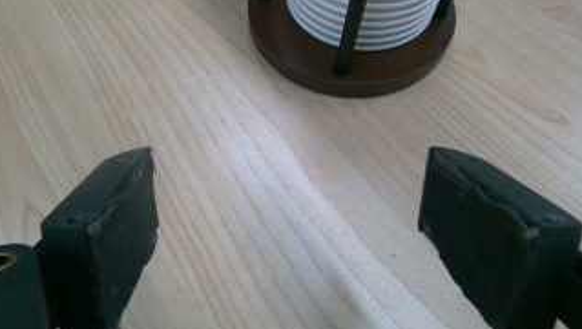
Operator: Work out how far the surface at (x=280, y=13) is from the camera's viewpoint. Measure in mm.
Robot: about 207 millimetres
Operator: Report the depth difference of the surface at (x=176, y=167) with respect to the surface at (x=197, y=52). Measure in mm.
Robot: about -31 millimetres
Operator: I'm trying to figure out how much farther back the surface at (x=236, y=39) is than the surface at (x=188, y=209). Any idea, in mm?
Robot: about 45 millimetres
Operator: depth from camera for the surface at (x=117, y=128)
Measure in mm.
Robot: about 185 millimetres
